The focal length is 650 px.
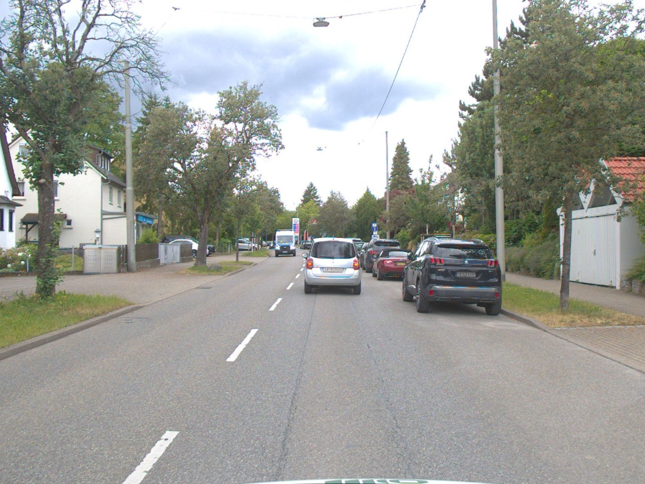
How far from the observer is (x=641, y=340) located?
406 inches

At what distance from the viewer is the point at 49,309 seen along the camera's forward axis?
13.6 m

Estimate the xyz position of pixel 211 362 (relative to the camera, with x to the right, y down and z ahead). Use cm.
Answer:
(-143, 148, 844)

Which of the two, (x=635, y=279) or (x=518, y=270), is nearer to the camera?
(x=635, y=279)

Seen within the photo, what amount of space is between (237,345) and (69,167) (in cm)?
743

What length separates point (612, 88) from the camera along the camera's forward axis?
11.8 metres

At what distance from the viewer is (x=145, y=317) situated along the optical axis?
13916mm

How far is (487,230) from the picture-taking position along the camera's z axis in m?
35.5

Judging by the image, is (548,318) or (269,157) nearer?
(548,318)

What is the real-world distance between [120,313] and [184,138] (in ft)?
56.5

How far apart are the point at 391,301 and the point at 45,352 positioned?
359 inches

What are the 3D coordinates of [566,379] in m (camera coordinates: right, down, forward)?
(2.85, 1.53, 7.53)

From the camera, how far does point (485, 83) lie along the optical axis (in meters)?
14.4

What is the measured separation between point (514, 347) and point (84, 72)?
12028mm

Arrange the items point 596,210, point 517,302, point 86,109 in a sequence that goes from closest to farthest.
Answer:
point 517,302, point 86,109, point 596,210

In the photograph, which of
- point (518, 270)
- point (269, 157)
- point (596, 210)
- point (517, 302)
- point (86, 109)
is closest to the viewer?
point (517, 302)

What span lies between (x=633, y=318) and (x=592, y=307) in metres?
1.80

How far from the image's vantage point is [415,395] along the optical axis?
654 centimetres

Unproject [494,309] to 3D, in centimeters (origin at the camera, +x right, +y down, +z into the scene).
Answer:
(382, 144, 1432)

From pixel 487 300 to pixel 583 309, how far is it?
7.15 ft

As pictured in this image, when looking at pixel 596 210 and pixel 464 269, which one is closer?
pixel 464 269

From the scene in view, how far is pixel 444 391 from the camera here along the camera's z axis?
22.5ft

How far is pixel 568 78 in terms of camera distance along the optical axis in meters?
13.1
